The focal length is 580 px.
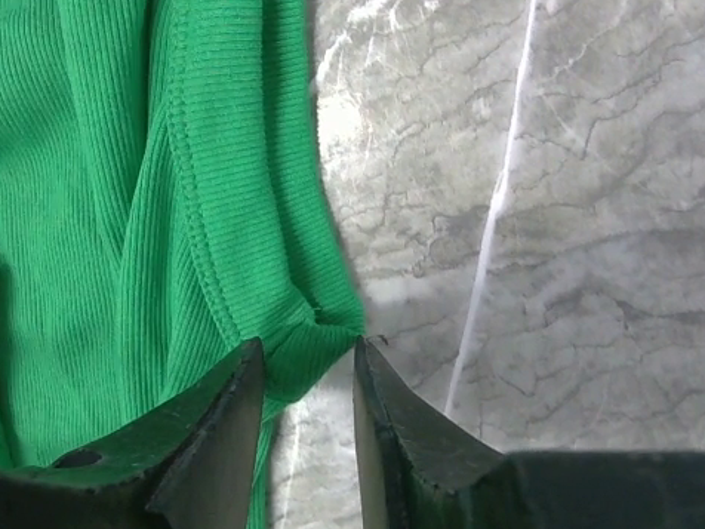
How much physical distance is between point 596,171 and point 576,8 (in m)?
0.037

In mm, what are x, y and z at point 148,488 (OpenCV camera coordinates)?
(-22, 25, 62)

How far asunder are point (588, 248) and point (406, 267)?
45 millimetres

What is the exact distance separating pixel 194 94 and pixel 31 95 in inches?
1.89

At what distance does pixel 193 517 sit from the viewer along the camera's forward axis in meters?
0.079

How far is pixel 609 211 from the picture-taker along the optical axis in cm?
14.2

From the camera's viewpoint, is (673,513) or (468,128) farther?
(468,128)

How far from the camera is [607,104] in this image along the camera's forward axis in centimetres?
13.7

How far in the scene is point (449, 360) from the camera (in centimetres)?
15.7

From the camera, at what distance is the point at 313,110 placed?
151mm

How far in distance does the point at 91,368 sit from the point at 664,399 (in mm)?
162

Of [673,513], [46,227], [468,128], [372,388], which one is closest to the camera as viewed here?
[673,513]

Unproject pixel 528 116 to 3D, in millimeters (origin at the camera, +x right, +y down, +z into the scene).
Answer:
(42, -35, 141)

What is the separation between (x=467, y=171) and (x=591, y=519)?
12.2 centimetres

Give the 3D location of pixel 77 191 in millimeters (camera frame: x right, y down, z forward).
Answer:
(-78, -21, 163)

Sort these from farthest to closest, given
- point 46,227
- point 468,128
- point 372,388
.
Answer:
point 46,227 → point 468,128 → point 372,388

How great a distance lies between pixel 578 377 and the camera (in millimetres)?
152

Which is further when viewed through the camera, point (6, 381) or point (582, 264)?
point (6, 381)

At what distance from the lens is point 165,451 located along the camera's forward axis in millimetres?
78

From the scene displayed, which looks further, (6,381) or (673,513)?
(6,381)

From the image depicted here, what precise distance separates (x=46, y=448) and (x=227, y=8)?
0.488ft

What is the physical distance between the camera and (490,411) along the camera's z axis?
0.158m

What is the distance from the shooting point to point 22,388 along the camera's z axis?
0.183 meters
